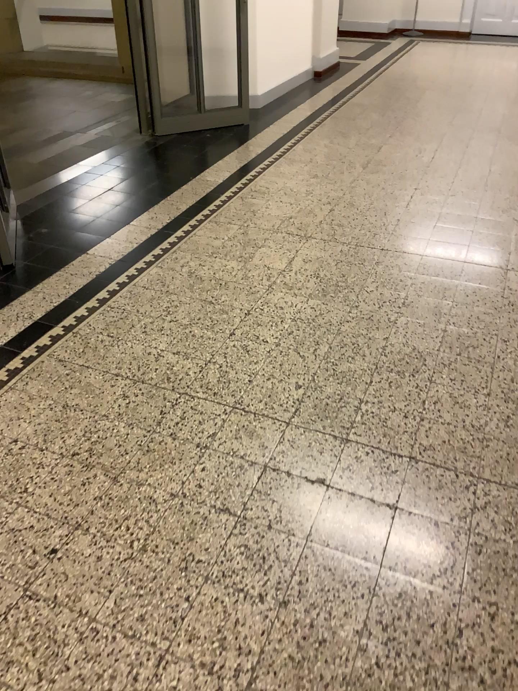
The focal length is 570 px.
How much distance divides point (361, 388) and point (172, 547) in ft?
2.91

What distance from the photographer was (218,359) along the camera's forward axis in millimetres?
2229

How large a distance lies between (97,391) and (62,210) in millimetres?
1763

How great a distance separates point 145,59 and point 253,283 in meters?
2.74

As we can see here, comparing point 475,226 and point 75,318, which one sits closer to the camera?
point 75,318

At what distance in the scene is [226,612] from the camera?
4.57 ft

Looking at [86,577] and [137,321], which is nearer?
[86,577]

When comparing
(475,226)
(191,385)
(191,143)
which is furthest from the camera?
(191,143)

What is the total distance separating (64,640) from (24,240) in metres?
2.23

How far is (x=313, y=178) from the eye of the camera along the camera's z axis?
3896 mm

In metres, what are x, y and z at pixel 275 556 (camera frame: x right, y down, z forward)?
(0.05, 0.57, 1.52)

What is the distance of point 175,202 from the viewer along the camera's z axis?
3545 mm

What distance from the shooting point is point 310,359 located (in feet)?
7.29

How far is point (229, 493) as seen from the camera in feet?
5.54

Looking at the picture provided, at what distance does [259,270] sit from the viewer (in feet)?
9.28

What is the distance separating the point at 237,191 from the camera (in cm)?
370

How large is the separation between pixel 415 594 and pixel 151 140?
13.7 ft

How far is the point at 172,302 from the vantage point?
8.48 ft

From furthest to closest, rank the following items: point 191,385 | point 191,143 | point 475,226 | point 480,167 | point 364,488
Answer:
1. point 191,143
2. point 480,167
3. point 475,226
4. point 191,385
5. point 364,488

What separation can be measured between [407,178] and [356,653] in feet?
10.6

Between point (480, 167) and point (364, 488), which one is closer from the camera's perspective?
point (364, 488)

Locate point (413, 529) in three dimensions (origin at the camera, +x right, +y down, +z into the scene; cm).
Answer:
(43, 52, 158)

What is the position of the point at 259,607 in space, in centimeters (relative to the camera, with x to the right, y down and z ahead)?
(0, 66, 140)
